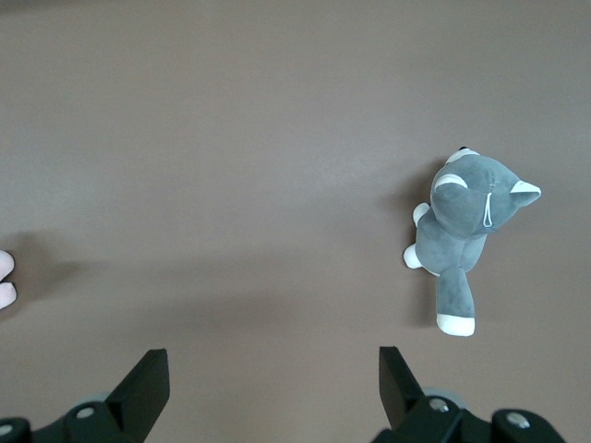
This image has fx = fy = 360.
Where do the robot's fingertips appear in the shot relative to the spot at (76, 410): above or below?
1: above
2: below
1
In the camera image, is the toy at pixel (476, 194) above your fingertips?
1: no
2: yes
2
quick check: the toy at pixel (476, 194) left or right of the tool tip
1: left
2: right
2
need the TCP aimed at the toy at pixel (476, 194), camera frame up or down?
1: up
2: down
1
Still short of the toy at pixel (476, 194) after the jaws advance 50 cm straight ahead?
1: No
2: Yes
1
